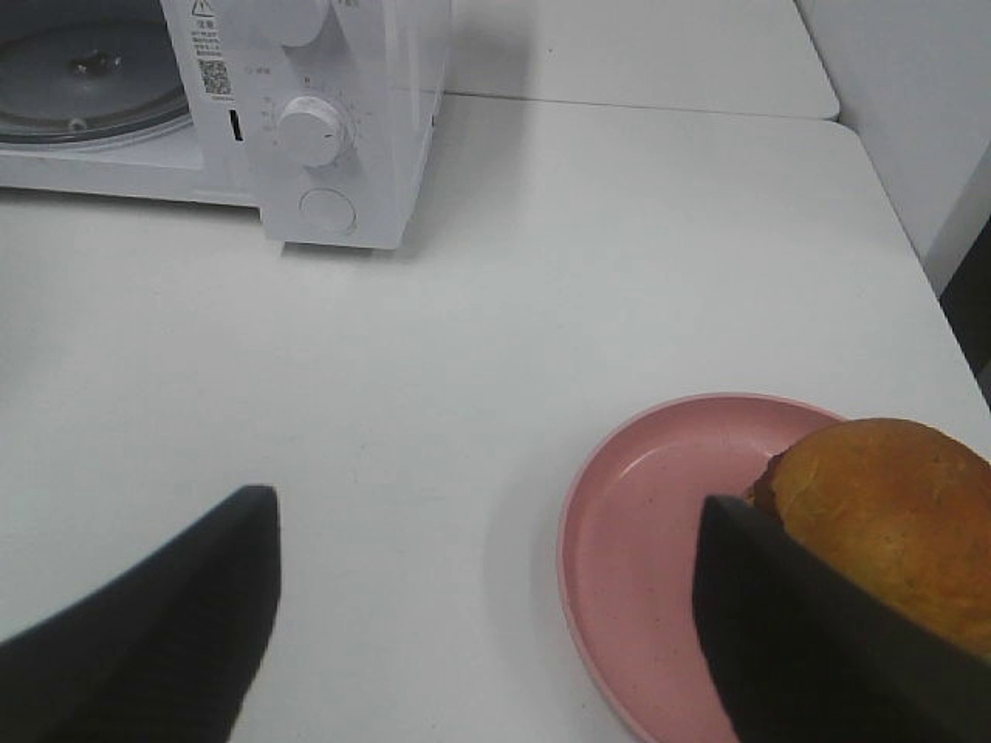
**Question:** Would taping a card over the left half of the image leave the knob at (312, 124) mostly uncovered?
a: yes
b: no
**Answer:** b

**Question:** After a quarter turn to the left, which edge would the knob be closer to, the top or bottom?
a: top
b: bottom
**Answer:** b

